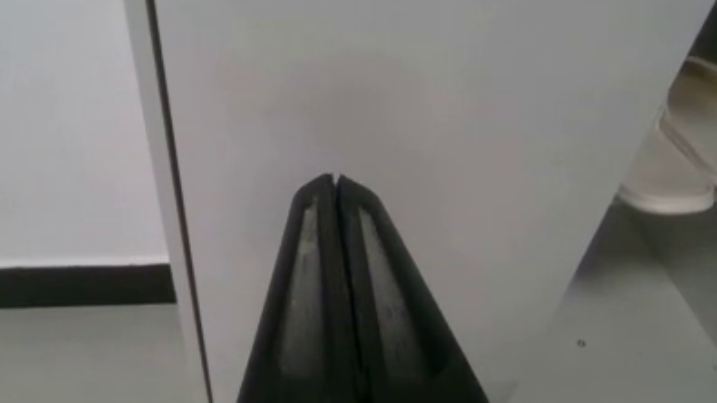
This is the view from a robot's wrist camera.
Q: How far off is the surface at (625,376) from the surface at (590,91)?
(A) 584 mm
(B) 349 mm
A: B
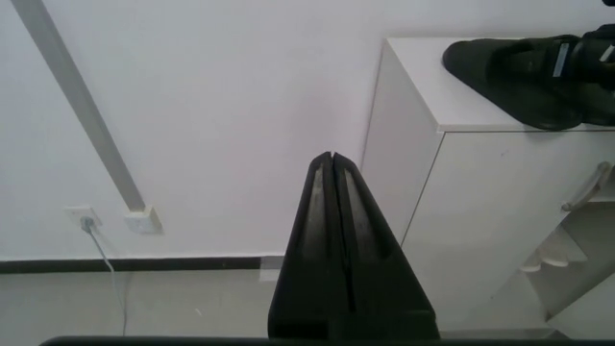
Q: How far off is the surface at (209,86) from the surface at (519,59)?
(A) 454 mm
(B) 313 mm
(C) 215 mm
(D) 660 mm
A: A
